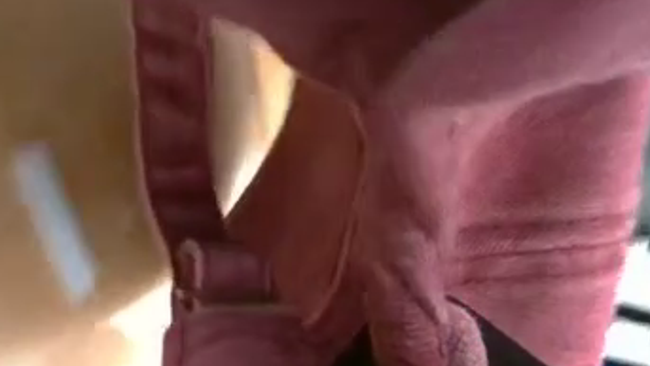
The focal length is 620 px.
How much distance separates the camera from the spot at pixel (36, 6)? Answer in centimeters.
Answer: 15.3 centimeters
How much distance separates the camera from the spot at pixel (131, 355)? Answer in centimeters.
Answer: 18.8 centimeters
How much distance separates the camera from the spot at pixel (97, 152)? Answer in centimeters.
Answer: 17.2 centimeters
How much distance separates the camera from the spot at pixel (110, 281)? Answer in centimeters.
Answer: 18.0 centimeters
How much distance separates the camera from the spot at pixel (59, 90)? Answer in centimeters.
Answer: 16.0 centimeters
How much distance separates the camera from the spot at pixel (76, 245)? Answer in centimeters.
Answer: 17.0 centimeters
